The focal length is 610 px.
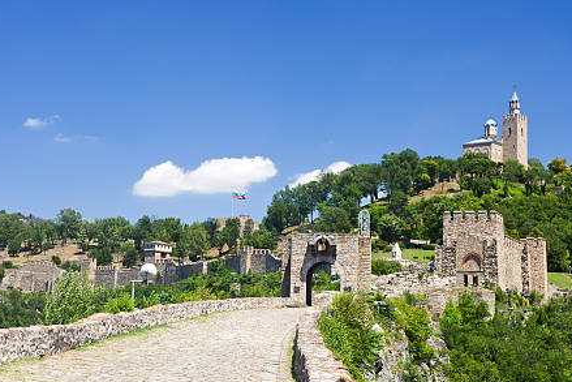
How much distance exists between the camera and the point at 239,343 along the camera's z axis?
1292 cm

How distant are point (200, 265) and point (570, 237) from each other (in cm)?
4336

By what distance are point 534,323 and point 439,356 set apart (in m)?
9.69

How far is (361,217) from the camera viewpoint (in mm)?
44176

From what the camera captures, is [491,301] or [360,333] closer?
[360,333]

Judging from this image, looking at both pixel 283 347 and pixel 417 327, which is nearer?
pixel 283 347

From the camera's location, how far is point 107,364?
9.72 metres

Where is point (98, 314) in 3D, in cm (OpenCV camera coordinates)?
(-407, 269, 1310)

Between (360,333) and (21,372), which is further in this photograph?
(360,333)

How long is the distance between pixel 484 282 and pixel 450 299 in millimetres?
4853

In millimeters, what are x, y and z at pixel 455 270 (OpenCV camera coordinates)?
(7847, 3696, 28341)

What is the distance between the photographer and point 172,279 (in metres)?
79.4

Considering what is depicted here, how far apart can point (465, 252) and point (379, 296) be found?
39.9 feet

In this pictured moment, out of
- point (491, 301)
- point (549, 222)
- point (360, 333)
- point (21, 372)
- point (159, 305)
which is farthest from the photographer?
point (549, 222)

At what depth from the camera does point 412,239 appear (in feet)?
222

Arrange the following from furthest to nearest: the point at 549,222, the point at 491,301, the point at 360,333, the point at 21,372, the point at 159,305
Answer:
the point at 549,222, the point at 491,301, the point at 159,305, the point at 360,333, the point at 21,372

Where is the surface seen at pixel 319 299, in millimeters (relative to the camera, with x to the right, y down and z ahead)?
(1123, 3598, 20202)

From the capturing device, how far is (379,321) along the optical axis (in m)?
14.8

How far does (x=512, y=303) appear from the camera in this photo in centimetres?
2661

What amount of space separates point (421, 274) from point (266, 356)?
1625 centimetres

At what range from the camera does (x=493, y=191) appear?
7964 cm

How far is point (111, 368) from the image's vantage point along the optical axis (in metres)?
9.38

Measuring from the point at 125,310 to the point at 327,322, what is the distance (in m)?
5.94
